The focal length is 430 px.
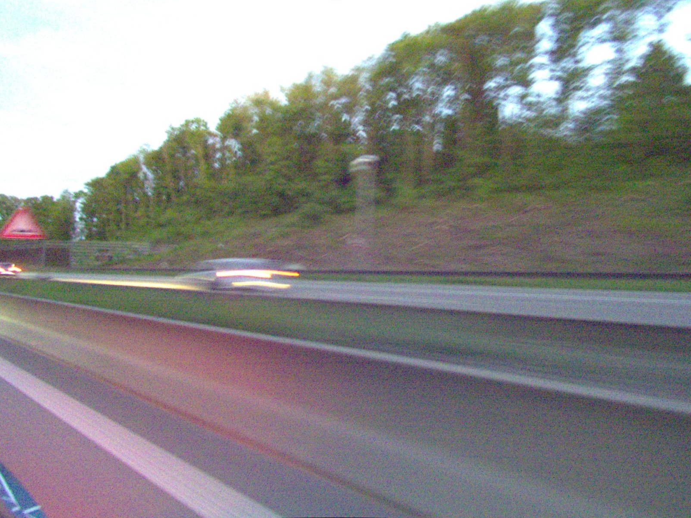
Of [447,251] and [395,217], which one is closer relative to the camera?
[447,251]

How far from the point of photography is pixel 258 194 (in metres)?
69.2

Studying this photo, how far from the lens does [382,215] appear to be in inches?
2114

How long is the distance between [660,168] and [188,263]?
54.8 meters

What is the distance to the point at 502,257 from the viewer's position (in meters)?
33.3

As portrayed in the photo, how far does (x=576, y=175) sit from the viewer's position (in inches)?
1706

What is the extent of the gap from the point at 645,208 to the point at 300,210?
4708 centimetres

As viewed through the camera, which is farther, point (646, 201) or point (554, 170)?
point (554, 170)

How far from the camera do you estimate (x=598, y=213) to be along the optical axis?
3613cm

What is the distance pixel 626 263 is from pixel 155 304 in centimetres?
2901

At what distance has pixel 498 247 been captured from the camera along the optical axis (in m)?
35.2

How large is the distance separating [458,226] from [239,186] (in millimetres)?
46671

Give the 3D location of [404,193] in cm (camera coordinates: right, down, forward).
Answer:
(690, -740, 5028)

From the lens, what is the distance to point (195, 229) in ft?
246

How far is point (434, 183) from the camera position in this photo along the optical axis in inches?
2171

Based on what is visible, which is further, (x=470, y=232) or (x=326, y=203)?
(x=326, y=203)

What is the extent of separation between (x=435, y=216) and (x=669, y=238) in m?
21.7

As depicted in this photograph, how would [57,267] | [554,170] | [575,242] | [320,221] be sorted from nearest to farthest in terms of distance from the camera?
1. [575,242]
2. [554,170]
3. [320,221]
4. [57,267]

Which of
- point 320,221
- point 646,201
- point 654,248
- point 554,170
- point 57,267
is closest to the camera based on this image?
point 654,248

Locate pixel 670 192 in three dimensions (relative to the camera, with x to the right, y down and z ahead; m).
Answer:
(25.11, -5.00, 33.77)

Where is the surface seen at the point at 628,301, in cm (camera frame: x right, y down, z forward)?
(850, 125, 1309)

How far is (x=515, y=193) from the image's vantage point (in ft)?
155

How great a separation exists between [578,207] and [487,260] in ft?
38.8
